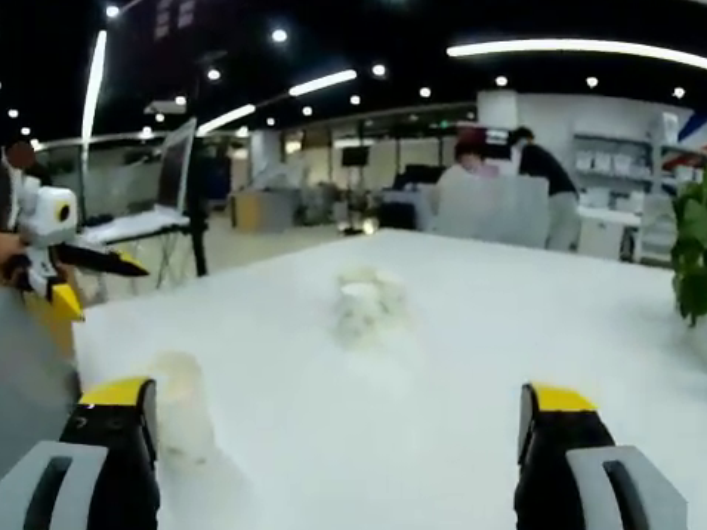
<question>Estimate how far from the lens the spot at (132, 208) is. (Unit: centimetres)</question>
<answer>497.2cm.</answer>
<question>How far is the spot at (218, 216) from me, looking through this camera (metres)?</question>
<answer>5.560m.</answer>
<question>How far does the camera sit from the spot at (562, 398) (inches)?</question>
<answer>3.3in.</answer>
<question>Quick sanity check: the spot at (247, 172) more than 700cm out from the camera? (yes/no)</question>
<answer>No.</answer>
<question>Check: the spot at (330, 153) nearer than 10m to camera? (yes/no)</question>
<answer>Yes.</answer>
